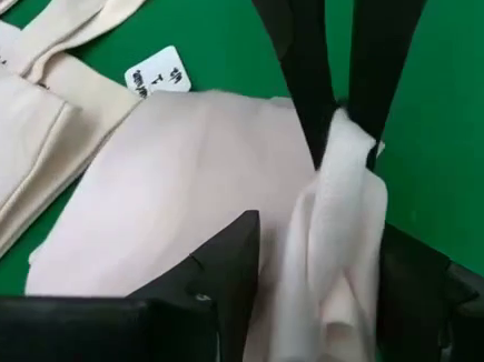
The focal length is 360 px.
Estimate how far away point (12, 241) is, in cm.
16.9
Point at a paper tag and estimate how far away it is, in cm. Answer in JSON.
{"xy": [157, 73], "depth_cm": 20.7}
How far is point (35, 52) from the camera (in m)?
0.23
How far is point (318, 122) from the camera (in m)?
0.09
